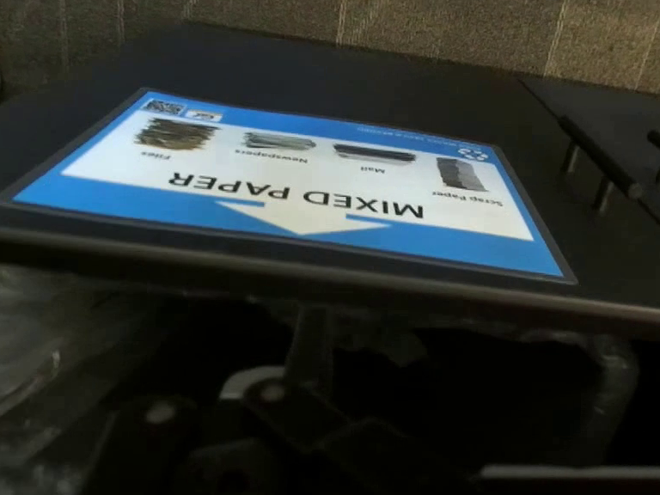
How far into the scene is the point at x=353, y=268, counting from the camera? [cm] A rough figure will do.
Approx. 30 centimeters
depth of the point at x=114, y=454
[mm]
Approx. 100 millimeters
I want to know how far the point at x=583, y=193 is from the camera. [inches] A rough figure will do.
Approx. 17 inches
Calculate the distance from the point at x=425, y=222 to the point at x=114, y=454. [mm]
Approx. 276 millimeters
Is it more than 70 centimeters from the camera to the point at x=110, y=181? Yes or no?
No
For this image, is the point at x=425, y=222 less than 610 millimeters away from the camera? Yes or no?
Yes
